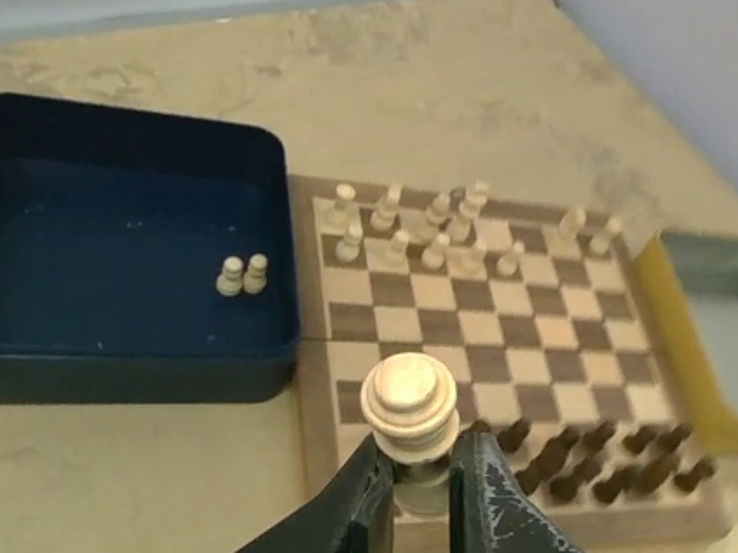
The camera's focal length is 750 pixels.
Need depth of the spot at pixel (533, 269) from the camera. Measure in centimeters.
~57.4 cm

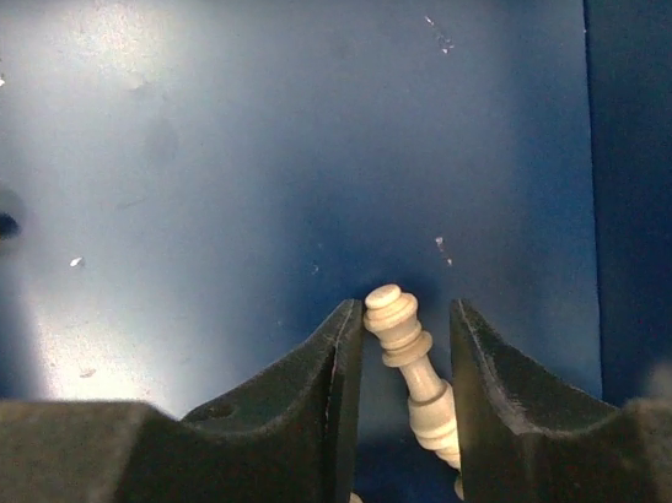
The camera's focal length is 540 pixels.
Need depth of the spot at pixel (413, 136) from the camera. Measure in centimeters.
~14.5 cm

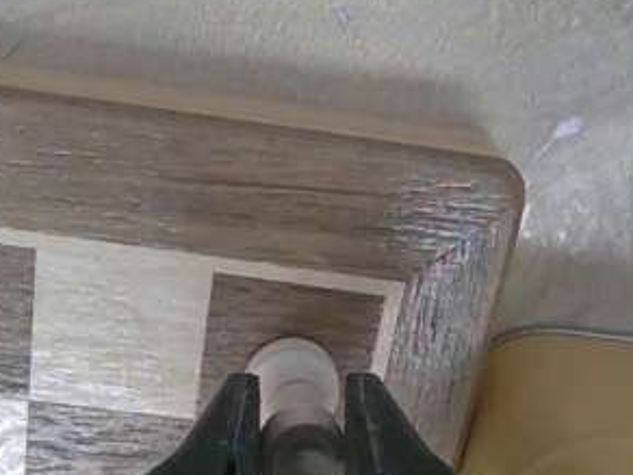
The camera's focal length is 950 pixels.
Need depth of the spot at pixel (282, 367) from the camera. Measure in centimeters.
~16.2 cm

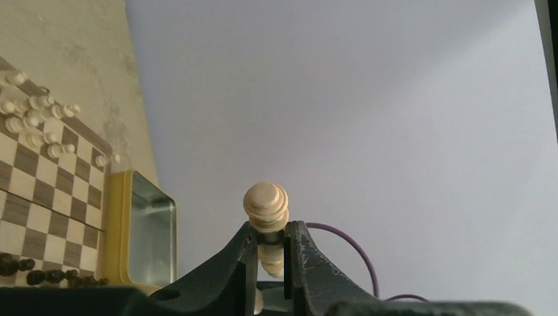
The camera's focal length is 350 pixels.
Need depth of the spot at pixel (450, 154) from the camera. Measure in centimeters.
~78.8 cm

